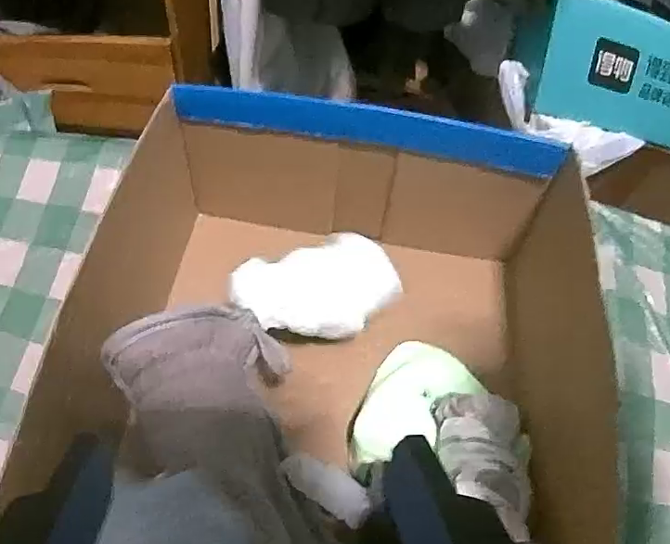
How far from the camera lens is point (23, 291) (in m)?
0.349

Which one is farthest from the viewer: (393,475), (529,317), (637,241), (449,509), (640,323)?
(637,241)

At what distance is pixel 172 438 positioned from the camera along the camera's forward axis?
21.6 centimetres

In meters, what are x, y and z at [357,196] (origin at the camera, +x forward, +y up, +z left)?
(0.346, 0.046, -0.014)

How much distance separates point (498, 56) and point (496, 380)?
438mm

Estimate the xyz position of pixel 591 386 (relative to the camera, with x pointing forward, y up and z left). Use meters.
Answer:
(0.229, -0.048, -0.114)

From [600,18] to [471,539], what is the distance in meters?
0.550

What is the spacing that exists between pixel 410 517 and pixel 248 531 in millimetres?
117

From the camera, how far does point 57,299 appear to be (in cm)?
34.9

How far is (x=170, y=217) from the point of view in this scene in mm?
329

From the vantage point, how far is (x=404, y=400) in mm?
298

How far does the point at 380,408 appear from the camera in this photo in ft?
0.973

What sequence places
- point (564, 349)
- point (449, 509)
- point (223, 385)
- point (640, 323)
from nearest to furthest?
point (449, 509) < point (223, 385) < point (564, 349) < point (640, 323)

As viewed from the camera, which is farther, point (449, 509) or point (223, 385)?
point (223, 385)

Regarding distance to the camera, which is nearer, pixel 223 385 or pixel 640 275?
pixel 223 385

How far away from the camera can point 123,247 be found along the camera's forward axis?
0.270m

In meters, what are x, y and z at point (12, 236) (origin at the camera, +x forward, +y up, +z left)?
(0.368, 0.028, 0.234)

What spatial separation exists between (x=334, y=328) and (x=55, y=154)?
266mm

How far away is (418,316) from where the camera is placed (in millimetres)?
355

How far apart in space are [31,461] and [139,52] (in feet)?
2.290

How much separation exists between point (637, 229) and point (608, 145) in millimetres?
194

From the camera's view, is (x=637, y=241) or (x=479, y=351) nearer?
(x=479, y=351)

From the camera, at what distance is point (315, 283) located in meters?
0.314
